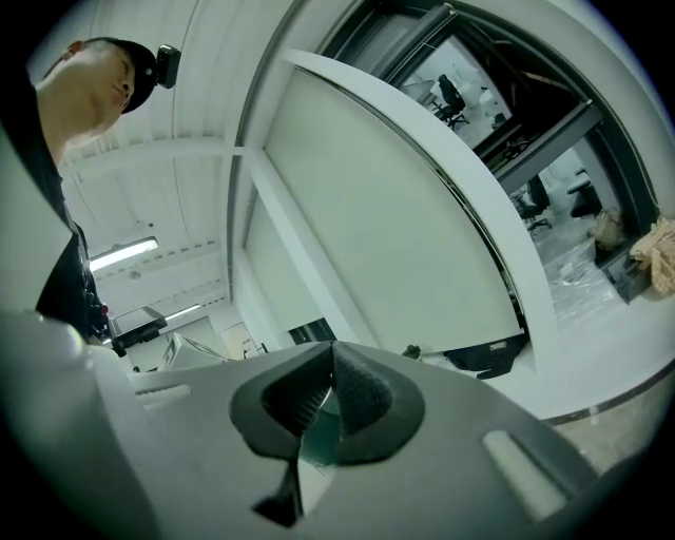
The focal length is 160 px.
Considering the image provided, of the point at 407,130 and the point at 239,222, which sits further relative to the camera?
the point at 239,222

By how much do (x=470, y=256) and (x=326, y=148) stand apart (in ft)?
2.695

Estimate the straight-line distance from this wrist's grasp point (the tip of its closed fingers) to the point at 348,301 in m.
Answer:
0.811

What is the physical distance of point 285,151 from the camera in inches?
37.41

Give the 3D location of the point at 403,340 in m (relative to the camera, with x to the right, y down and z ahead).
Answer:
(0.331, 0.374, 0.734)

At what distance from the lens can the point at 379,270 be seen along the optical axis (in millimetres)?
727

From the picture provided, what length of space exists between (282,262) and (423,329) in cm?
127.3

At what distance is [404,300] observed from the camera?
672 millimetres

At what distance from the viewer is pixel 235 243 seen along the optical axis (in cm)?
215.1

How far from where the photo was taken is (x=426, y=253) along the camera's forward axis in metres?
0.551

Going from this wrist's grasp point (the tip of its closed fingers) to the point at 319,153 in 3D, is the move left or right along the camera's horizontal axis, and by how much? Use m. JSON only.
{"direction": "left", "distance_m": 0.099}

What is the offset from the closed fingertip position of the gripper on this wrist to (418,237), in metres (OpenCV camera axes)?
(0.308, -0.163, 0.452)

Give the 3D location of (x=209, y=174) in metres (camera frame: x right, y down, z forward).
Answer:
(-1.333, -0.954, 1.232)

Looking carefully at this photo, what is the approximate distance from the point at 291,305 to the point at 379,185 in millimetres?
1414

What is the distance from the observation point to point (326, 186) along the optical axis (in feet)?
2.618

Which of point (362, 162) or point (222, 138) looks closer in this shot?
point (362, 162)

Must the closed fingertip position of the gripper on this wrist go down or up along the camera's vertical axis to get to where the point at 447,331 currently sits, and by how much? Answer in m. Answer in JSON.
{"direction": "down", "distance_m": 0.217}

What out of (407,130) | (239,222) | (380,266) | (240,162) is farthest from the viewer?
(239,222)

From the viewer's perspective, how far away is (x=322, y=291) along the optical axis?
908 millimetres

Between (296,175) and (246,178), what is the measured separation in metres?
0.778

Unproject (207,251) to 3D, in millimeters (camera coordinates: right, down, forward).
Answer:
(-2085, -244, 2099)

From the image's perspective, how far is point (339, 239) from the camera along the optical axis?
85.2 cm

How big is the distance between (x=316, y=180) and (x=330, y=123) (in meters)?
0.314

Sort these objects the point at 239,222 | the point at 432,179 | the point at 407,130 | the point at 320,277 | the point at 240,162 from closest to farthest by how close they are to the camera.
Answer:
the point at 407,130
the point at 432,179
the point at 320,277
the point at 240,162
the point at 239,222

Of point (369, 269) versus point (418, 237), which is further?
point (369, 269)

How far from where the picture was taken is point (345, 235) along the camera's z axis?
810 mm

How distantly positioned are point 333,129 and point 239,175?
1.183 metres
